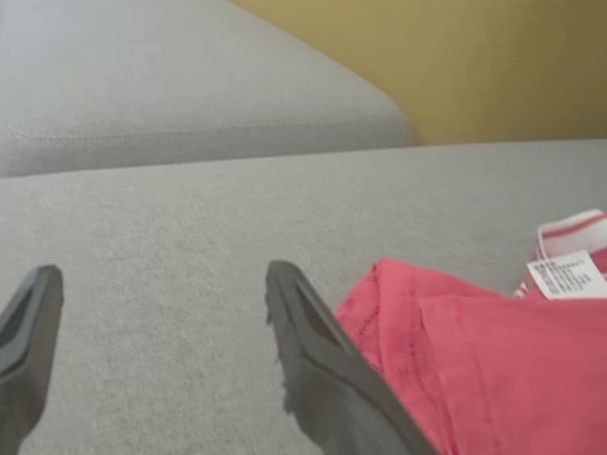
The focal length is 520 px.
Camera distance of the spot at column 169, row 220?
14 inches
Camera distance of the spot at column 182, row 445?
8 inches
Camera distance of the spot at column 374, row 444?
3 inches
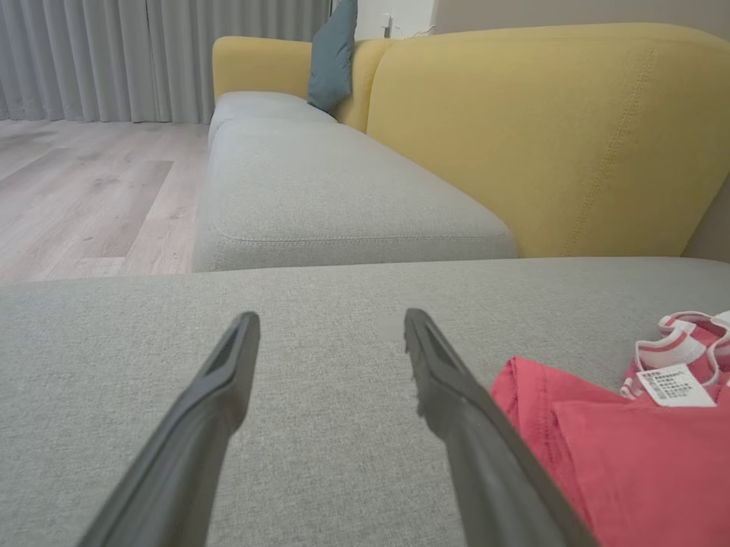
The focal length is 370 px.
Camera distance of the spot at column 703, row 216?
29 inches
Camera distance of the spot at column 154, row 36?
112 inches
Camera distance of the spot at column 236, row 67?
94 inches
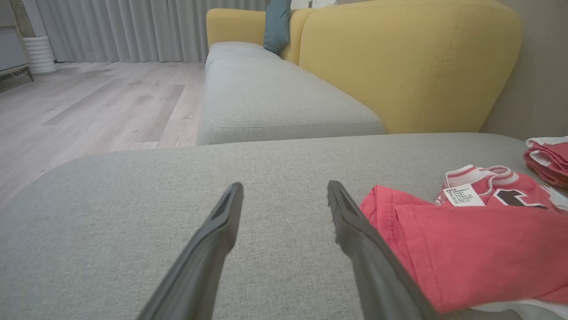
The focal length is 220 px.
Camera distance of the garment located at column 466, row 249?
7 inches
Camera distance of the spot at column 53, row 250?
8 inches
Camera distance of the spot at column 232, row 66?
42 inches
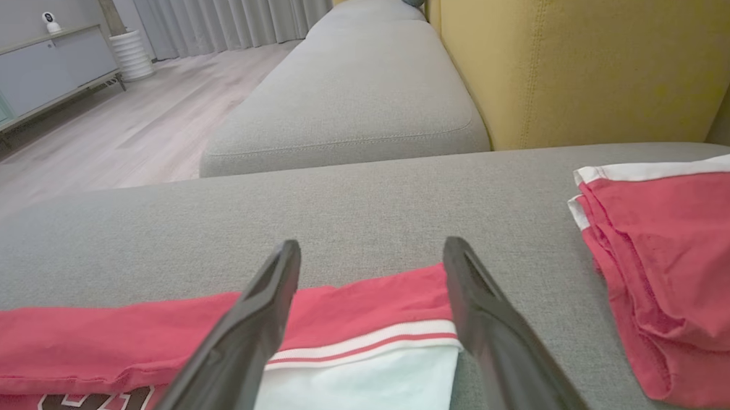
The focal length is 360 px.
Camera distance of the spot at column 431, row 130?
25 inches
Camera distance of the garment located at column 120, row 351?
10 inches
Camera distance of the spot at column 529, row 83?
21 inches
